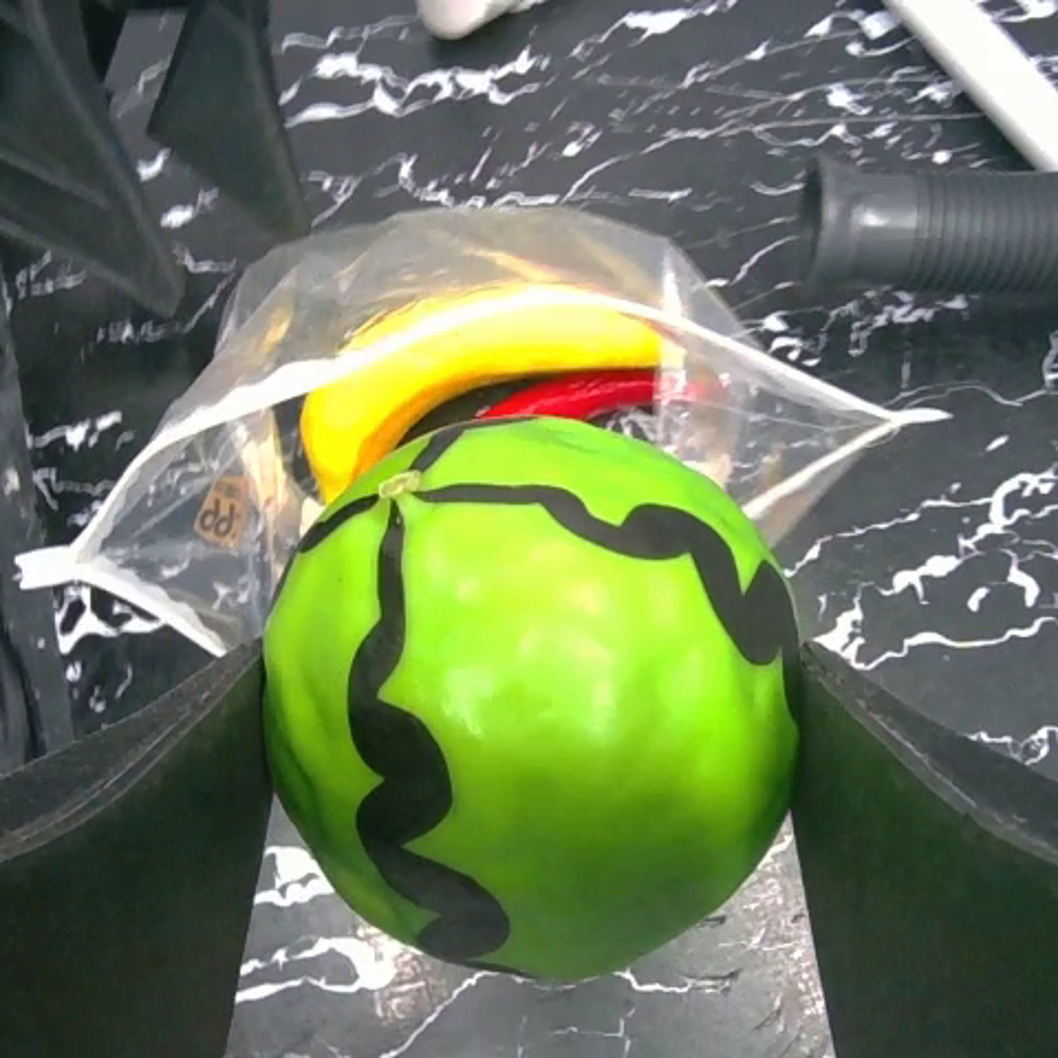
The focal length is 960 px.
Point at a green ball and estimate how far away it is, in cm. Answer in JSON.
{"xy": [530, 649], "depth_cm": 10.9}
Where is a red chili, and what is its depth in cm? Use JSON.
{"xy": [583, 395], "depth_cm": 39.6}
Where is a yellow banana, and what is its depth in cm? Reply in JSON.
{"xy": [490, 336], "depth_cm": 36.0}
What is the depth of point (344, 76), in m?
0.478
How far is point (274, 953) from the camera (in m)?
0.373
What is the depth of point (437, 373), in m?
0.366
